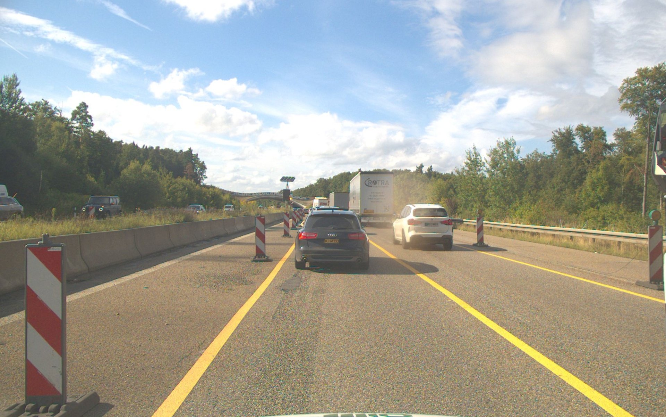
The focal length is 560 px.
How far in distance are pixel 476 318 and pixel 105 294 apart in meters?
6.21

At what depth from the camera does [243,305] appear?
876cm

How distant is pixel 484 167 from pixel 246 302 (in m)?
64.3

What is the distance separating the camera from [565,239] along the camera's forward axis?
77.5 ft

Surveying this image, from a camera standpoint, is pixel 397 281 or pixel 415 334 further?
pixel 397 281

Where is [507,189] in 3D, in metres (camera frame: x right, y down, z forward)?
(20.15, -1.77, 66.70)

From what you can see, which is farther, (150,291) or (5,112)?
(5,112)

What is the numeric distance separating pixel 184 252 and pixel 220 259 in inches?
103

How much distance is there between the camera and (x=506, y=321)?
7.61 meters

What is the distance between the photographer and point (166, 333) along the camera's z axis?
6735 mm

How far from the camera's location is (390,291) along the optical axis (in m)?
10.3

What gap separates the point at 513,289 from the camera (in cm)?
1063

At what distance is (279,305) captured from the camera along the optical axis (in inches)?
349

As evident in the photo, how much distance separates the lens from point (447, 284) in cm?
1134

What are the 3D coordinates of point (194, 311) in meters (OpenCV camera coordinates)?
(-2.12, 1.49, 8.25)

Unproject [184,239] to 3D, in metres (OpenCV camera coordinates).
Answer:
(-5.88, 1.27, 21.42)

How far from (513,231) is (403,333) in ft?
84.3

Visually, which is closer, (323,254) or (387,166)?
(323,254)

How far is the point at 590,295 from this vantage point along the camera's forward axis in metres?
10.0

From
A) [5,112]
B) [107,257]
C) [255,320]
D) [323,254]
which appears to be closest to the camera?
[255,320]

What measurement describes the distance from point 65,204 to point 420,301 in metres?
57.3

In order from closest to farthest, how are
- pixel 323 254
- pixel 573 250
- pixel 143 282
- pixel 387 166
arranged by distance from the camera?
pixel 143 282
pixel 323 254
pixel 573 250
pixel 387 166

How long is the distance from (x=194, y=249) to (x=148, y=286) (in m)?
9.08
